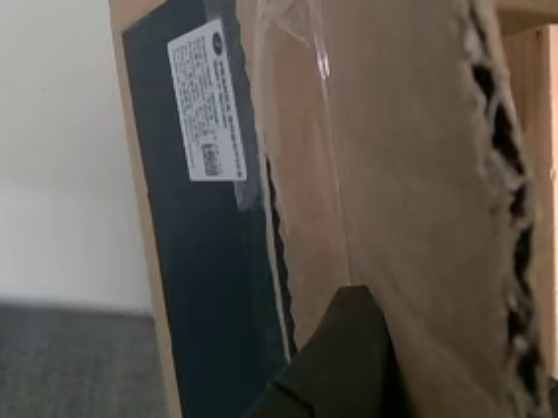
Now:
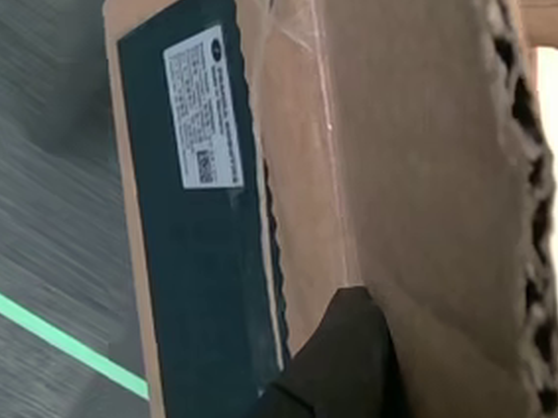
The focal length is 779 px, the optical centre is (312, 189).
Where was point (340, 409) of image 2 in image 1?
on the gripper
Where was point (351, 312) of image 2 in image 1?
on the gripper
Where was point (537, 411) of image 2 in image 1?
on the gripper
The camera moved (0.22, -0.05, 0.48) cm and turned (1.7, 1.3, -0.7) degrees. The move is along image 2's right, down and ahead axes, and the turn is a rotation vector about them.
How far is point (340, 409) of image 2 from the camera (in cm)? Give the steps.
In image 1: it moves with the camera, so can't triangulate
Estimated depth ≈ 6.8 cm
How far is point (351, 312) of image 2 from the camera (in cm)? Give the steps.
In image 1: it moves with the camera, so can't triangulate
Estimated depth ≈ 9.3 cm
